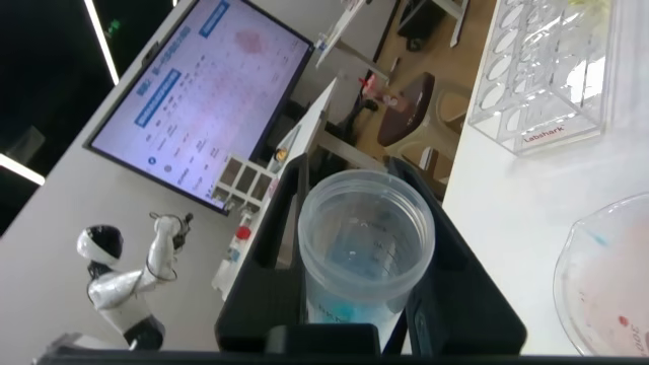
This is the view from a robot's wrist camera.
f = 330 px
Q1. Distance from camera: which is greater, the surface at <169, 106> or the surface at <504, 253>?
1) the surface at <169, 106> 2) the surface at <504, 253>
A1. 1

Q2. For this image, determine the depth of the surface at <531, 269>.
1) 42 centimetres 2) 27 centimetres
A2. 2

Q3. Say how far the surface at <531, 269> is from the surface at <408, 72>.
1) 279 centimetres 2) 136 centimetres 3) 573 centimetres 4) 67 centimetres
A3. 1

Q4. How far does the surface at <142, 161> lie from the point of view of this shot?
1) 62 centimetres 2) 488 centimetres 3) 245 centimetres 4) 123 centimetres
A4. 3

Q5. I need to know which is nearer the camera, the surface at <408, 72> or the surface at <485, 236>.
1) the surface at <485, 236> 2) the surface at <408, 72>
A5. 1

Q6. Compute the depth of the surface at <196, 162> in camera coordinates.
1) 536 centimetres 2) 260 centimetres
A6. 2

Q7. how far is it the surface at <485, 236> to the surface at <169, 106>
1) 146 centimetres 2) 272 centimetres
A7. 2

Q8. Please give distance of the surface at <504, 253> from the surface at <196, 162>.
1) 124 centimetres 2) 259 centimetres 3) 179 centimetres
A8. 2

